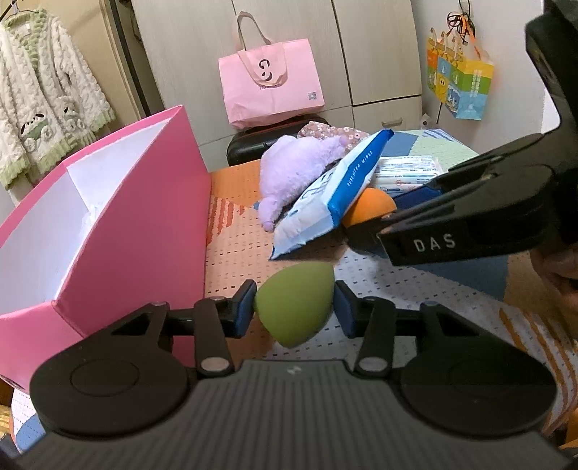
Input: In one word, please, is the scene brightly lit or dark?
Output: Bright
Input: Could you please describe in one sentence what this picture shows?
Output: A black robotic gripper is positioned around a green rounded object on a striped surface, with a pink box on the left and a purple plush-like item, a blue and white object and a pink bag further back.
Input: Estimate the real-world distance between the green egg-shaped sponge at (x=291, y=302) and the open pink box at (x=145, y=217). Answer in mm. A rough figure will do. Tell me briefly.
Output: About 90 millimeters, straight-line.
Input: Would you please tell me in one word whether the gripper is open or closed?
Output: Open
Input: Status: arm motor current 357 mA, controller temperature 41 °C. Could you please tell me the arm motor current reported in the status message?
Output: It is 357 mA.
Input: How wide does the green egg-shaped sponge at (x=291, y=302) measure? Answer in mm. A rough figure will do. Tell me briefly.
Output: About 44 millimeters across.
